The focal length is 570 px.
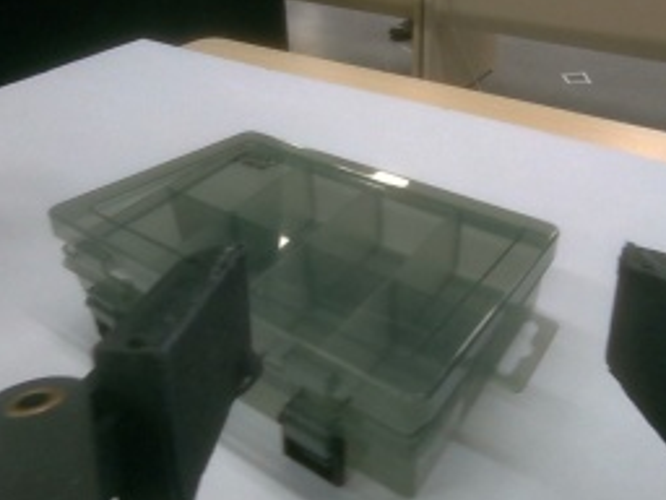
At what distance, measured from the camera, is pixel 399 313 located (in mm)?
250

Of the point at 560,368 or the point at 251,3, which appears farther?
the point at 251,3

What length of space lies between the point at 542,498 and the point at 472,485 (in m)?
0.026

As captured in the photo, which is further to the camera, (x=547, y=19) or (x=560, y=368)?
(x=547, y=19)

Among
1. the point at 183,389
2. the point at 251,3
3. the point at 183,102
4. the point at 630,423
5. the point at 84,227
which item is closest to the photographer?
the point at 183,389

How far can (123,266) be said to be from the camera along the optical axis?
0.849ft

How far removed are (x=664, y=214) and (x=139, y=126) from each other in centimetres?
40.0

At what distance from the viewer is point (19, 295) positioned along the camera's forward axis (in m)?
0.317

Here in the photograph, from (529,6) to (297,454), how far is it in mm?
1694

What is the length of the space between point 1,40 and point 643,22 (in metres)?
1.489

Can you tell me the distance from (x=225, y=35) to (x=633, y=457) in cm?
139.4

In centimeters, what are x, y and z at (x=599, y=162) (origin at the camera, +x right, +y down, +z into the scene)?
(19.0, -6.2, 38.6)

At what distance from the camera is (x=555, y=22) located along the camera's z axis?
62.16 inches

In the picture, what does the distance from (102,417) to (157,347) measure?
1.1cm

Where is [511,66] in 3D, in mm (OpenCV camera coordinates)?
(766, -787, 2354)

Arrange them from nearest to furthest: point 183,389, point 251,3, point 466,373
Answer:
point 183,389
point 466,373
point 251,3

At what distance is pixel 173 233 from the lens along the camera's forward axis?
32.3 cm

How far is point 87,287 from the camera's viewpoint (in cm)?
27.0

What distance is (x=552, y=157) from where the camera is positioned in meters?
0.397

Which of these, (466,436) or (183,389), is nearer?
(183,389)

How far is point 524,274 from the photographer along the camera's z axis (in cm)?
23.4

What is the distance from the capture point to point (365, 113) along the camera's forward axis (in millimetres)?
473

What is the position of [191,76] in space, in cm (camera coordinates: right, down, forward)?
(-13.5, -16.7, 55.5)
